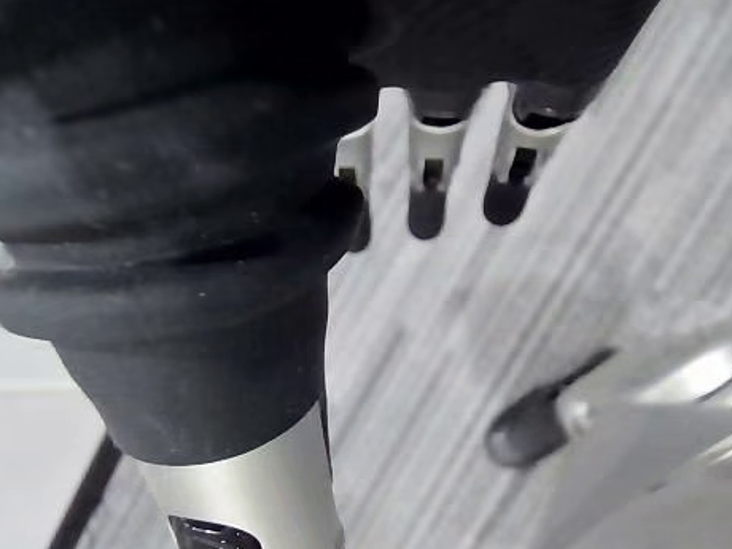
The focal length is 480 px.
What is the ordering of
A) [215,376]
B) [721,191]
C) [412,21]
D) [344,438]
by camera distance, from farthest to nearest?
[344,438], [721,191], [412,21], [215,376]

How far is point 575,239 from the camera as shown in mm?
560

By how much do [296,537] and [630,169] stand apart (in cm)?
59.1

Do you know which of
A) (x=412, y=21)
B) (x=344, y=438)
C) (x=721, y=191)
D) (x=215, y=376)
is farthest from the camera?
(x=344, y=438)

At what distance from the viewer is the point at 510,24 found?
3.45 inches

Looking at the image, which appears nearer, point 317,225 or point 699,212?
point 317,225

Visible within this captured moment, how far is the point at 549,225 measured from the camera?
0.573 metres

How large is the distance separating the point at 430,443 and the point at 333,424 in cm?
13.5

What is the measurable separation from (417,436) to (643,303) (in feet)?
1.012

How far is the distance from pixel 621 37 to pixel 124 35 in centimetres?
9.3

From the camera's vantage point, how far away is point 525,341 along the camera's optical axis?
0.563 metres

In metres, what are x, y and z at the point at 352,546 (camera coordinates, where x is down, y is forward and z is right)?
(0.351, 0.606, -0.017)

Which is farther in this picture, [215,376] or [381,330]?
[381,330]

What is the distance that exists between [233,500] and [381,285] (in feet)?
1.881

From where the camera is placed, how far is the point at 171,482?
6.5cm

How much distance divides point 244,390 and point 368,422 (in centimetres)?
58.6

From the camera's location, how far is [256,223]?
0.058 metres

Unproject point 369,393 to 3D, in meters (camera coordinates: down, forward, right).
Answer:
(0.158, 0.626, 0.005)

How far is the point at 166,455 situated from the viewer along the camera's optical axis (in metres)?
0.063

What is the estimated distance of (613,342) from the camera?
528 mm

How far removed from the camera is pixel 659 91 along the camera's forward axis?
0.553 m

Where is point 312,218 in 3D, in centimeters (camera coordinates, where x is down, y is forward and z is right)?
(-0.7, 6.4, -0.7)
